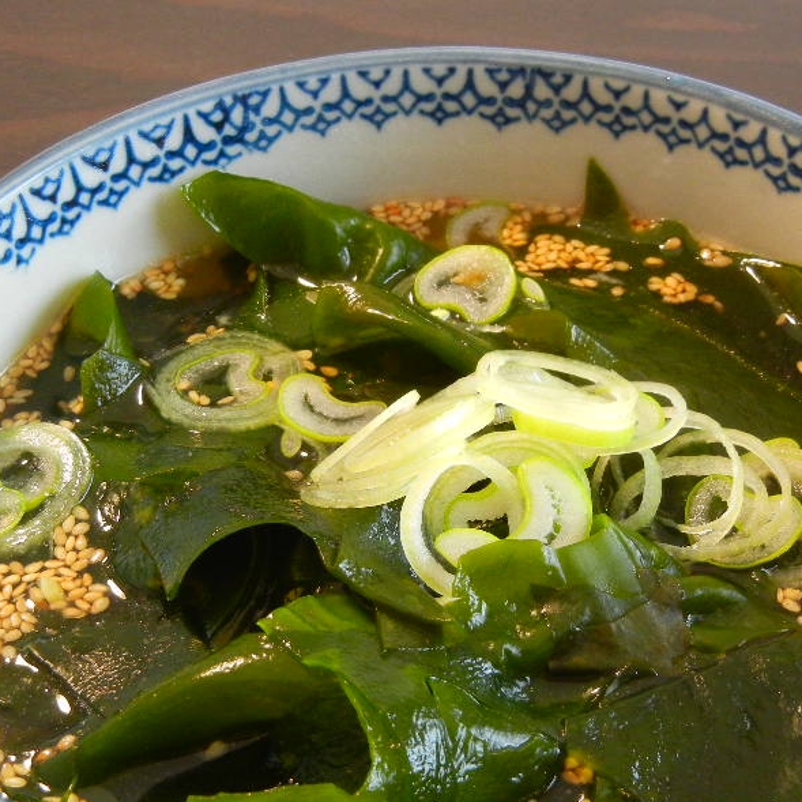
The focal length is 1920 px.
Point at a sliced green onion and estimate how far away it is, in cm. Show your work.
Pixel: (396, 450)
Endpoints: (305, 500), (485, 401)
Size in the image = √((485 - 305)² + (500 - 401)²) = 205 px
Actual size ≈ 2.9 cm
Distance from the camera = focal length × actual size / size in the image = 1920 × 2.9 / 205 = 27.2 cm
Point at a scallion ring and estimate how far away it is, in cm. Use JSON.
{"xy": [11, 489], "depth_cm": 28.8}
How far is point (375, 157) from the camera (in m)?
0.332
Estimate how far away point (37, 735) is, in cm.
26.2
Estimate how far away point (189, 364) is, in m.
0.305
